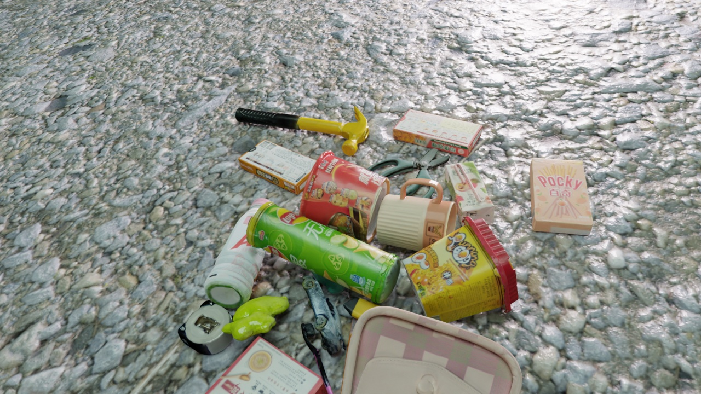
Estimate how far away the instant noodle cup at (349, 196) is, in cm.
79.4
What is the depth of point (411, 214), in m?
0.72
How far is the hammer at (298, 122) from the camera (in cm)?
104.9
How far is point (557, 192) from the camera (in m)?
0.81
